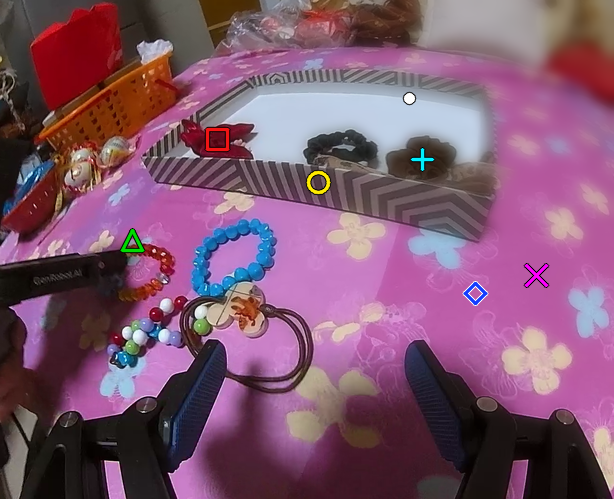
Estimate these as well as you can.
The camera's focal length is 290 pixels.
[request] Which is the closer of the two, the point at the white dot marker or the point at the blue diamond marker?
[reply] It looks like the point at the blue diamond marker is nearer.
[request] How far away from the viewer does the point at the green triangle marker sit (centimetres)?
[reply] I'd say 24.0 centimeters.
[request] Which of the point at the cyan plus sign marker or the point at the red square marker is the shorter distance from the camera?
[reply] The point at the cyan plus sign marker.
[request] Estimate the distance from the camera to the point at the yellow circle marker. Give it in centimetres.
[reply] Depth: 19.3 centimeters.
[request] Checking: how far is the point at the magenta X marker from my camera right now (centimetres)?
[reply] 14.2 centimeters or so.
